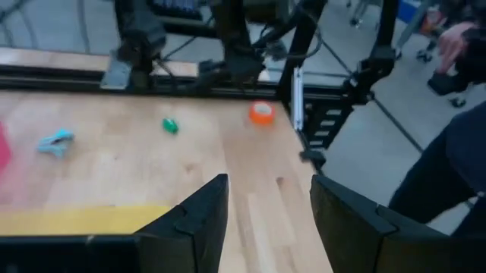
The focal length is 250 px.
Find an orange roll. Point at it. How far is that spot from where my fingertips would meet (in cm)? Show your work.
Where the fingertips would meet: pixel (267, 182), depth ≈ 11.0 cm
Orange roll: pixel (262, 111), depth ≈ 58.2 cm
Ahead = object depth - fingertip depth = 58.2 - 11.0 = 47.2 cm
Right of the fingertips ≈ 3.1 cm
Down from the fingertips ≈ -8.6 cm
Straight-line distance = √(ahead² + right² + down²) = √(47.2² + 3.1² + (-8.6)²) = 48.1 cm
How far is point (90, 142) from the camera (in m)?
0.452
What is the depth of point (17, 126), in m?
0.445
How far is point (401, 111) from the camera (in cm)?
232.5
